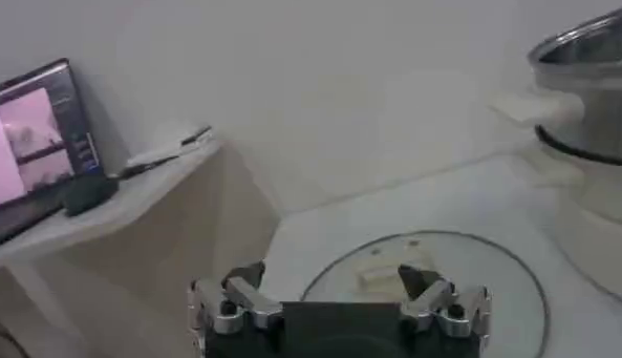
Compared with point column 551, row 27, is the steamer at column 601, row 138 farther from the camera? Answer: no
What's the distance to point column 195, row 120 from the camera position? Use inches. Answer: Somewhere near 28.2 inches.
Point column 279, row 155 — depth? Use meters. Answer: Approximately 0.719 meters.
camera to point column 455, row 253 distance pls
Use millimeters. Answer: About 447 millimeters.
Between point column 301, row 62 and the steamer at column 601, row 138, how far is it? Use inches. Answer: Around 19.2 inches, point to point.
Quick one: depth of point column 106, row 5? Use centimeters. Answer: 65.8 centimeters.
